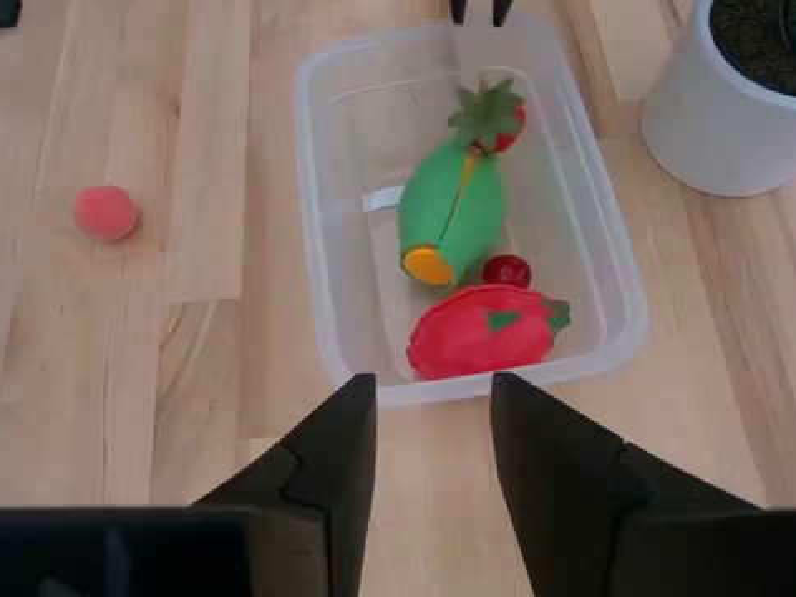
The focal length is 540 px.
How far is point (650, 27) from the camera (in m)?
0.35
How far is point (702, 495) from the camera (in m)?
0.06
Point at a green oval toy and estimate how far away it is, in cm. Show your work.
Position in the image: (451, 204)
Edges: (435, 283), (477, 94)
Size in the image = √((477 − 435)² + (283 − 94)²) = 194 px
Actual size ≈ 9.6 cm
Distance from the camera = focal length × actual size ÷ size in the image = 540 × 9.6 ÷ 194 = 26.7 cm
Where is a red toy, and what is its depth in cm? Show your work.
Position in the image: (485, 332)
Edges: (410, 339), (569, 316)
Size in the image = √((569 − 410)² + (339 − 316)²) = 161 px
Actual size ≈ 7.3 cm
Distance from the camera = focal length × actual size ÷ size in the image = 540 × 7.3 ÷ 161 = 24.5 cm
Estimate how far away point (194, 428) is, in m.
0.28
